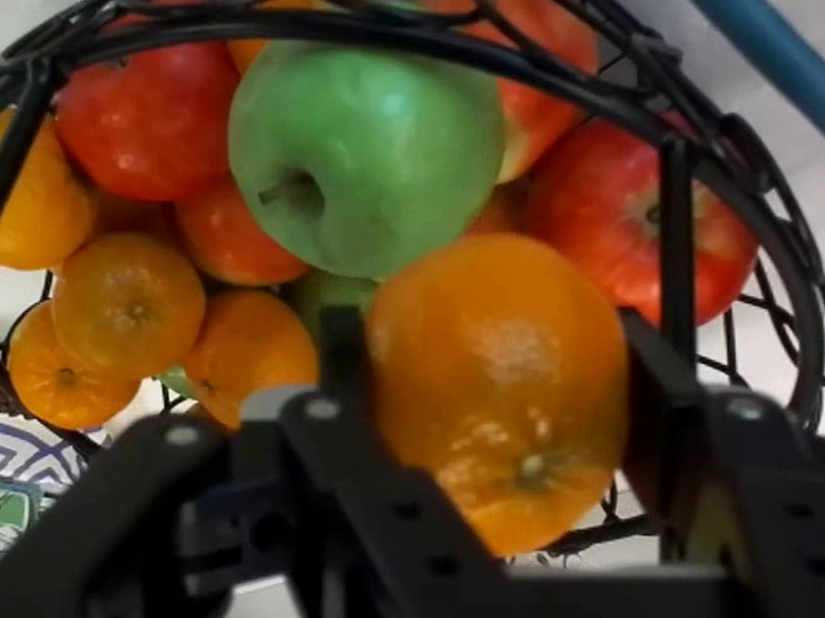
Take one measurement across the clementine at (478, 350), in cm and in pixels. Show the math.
Actual size ≈ 4.8 cm
Endpoints: (401, 272), (610, 484)
Apparent size = √((610 − 401)² + (484 − 272)²) = 298 px
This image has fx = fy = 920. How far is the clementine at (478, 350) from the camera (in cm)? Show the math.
Distance from the camera = focal length × actual size / apparent size = 920 × 4.8 / 298 = 14.8 cm
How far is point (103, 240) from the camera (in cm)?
32.9
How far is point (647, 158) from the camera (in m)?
0.270
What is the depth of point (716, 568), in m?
0.102
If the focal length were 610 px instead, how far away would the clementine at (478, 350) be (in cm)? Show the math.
Distance from the camera = focal length × actual size / apparent size = 610 × 4.8 / 298 = 9.8 cm
